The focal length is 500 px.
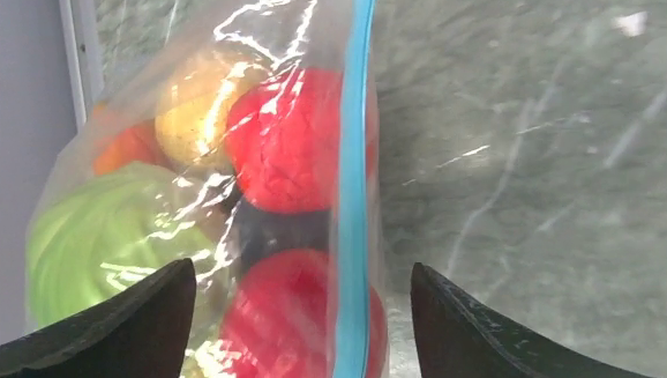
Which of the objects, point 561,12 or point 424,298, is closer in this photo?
point 424,298

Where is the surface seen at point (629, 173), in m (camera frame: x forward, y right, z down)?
(0.250, 0.147, -0.007)

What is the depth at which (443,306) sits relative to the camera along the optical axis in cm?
10.6

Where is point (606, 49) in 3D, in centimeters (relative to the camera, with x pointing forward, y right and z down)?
(24.9, 13.4, -6.8)

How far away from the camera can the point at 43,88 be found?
0.378 metres

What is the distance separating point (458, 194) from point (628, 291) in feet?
0.322

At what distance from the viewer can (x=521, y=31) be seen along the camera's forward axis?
26.1 centimetres

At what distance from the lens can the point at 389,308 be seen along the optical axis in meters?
0.295

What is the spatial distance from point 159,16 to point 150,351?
0.279 metres

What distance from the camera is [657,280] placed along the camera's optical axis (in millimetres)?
249

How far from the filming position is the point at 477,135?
0.891 feet

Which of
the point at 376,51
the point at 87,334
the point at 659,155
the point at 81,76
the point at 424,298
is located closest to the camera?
the point at 87,334

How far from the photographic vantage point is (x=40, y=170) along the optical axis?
369 mm

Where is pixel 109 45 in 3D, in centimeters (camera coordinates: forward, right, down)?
(34.5, -15.6, -9.9)

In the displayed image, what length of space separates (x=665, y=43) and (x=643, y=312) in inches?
5.20

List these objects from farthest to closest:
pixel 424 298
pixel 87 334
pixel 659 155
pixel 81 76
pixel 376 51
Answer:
pixel 81 76, pixel 376 51, pixel 659 155, pixel 424 298, pixel 87 334

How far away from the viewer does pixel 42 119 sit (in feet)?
1.231

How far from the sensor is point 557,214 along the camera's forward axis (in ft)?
0.857

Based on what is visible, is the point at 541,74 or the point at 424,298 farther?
the point at 541,74

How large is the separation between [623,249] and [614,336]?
0.047 m

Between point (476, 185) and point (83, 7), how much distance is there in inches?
12.07

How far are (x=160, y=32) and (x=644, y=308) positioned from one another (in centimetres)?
32.7

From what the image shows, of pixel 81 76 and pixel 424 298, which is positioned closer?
pixel 424 298
